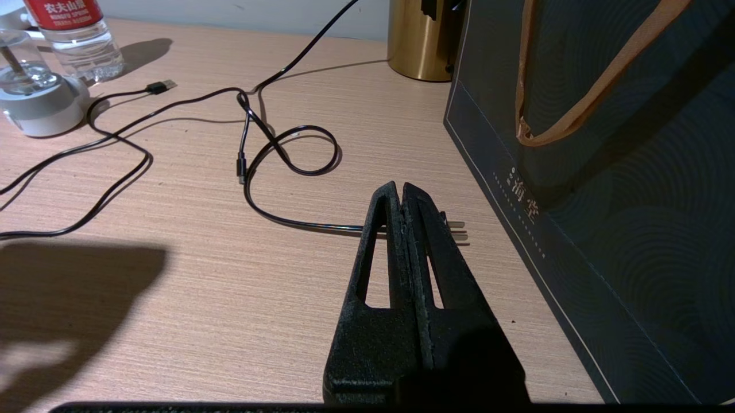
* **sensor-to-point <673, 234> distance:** 16.3 centimeters.
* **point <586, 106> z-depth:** 16.0 centimeters.
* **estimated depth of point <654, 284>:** 17.6 centimeters.
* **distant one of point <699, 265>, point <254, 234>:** Point <254, 234>.
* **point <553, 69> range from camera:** 22.3 centimeters.
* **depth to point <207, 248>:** 28.6 centimeters.
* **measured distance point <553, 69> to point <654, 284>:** 13.2 centimeters.
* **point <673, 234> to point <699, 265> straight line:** 1.6 centimeters.
